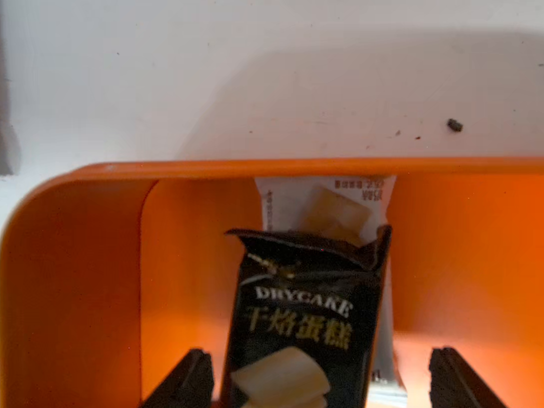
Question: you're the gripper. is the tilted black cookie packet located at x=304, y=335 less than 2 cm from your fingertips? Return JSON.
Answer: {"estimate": true}

